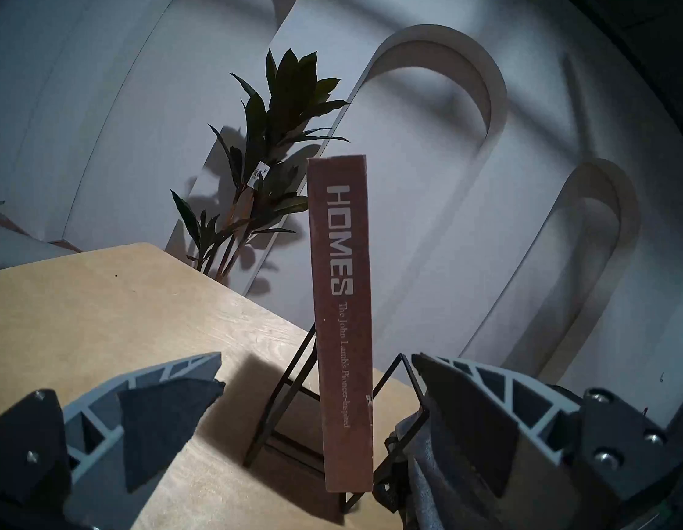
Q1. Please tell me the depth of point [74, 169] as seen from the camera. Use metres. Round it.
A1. About 1.5 m

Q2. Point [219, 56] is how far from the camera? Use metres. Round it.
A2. About 1.5 m

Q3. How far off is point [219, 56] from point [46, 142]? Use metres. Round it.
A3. About 1.2 m

